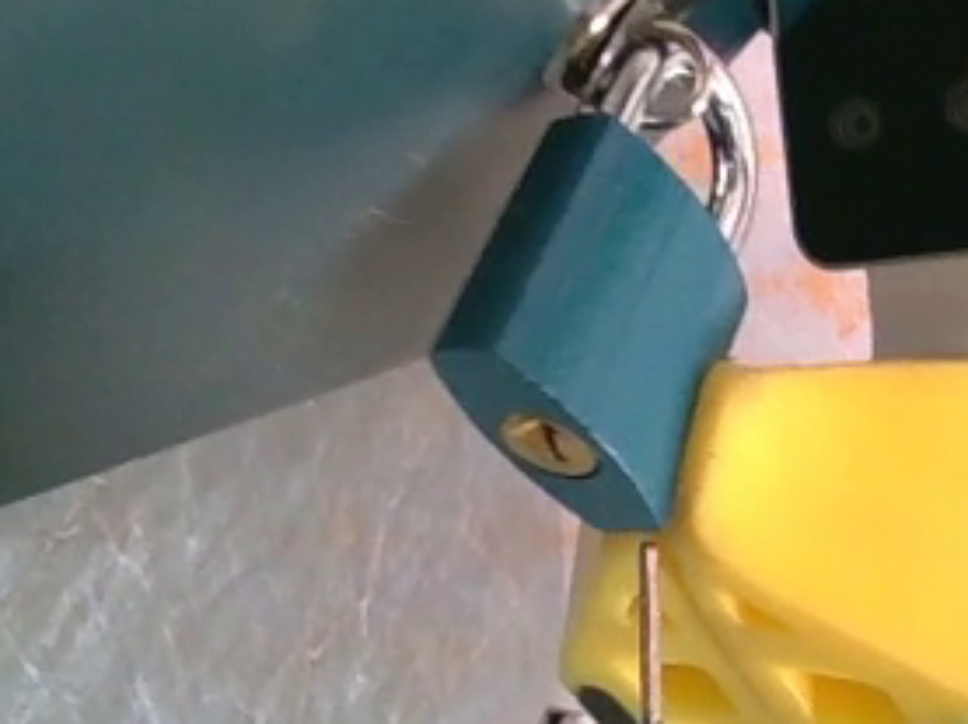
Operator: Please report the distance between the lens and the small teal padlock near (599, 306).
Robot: 101 mm
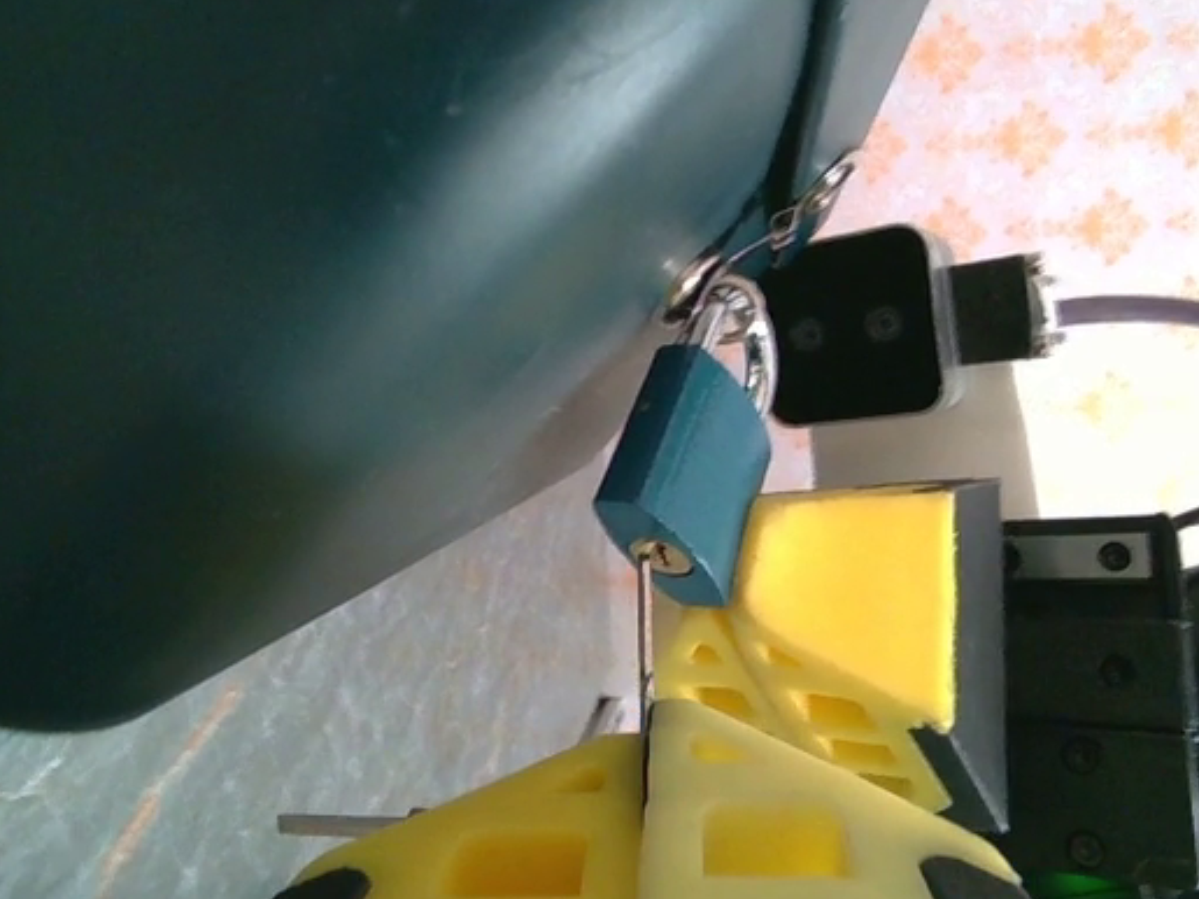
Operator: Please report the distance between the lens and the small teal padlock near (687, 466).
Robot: 108 mm
